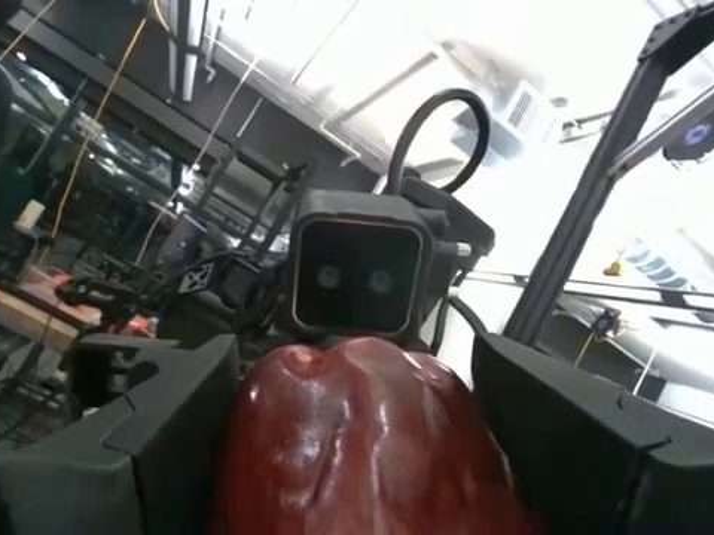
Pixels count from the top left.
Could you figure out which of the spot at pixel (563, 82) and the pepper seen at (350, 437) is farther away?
the spot at pixel (563, 82)
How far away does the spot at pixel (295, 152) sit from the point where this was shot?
approx. 482 centimeters
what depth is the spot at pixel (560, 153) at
approx. 302 centimeters
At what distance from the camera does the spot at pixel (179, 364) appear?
approx. 8 centimeters
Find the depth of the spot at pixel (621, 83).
approx. 262 centimeters
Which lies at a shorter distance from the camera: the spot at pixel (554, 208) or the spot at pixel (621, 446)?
the spot at pixel (621, 446)
